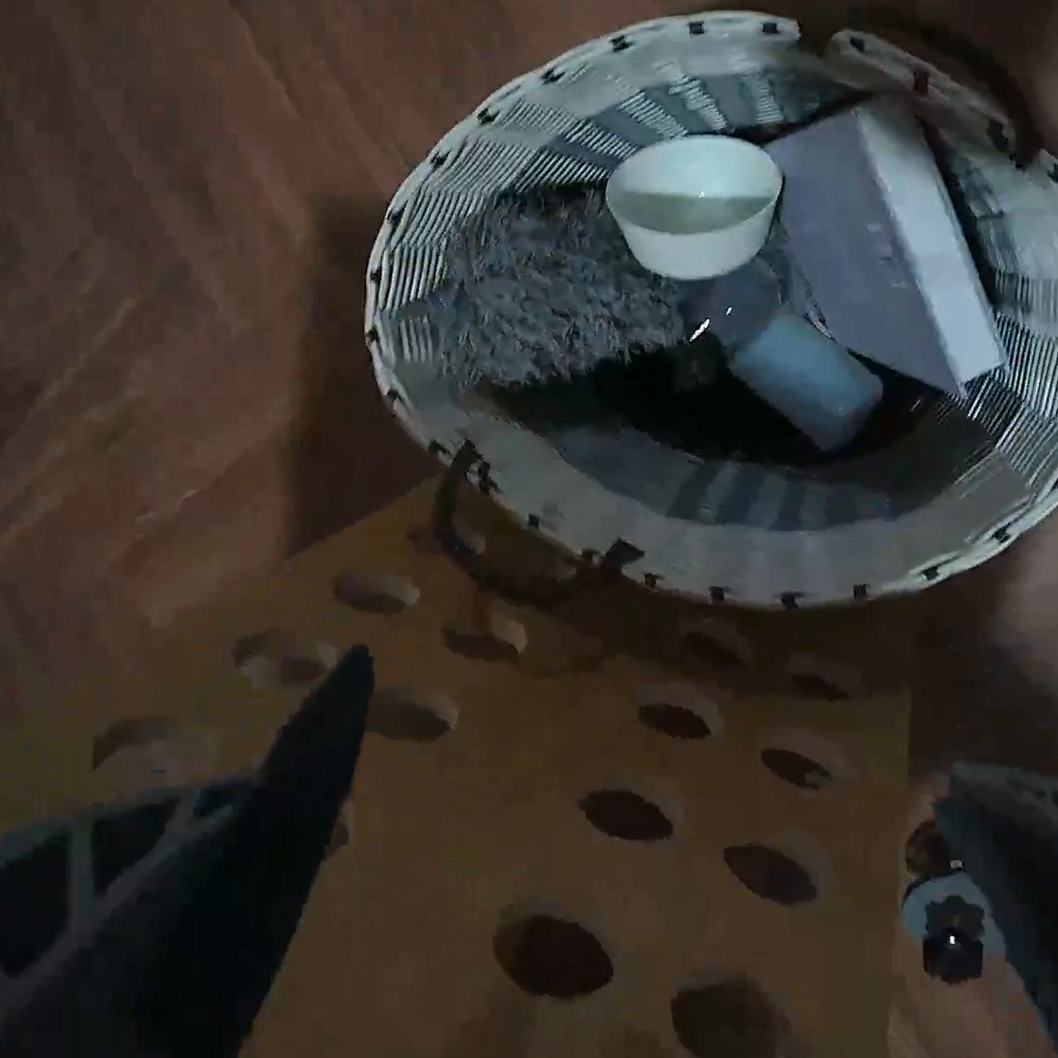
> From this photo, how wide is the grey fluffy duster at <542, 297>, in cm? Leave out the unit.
14.2
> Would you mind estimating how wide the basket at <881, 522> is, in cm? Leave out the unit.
37.8
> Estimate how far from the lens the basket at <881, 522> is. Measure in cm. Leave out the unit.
54.7
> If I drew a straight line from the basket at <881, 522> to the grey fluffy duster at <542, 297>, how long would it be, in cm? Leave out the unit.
25.5
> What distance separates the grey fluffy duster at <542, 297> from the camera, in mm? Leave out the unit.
552
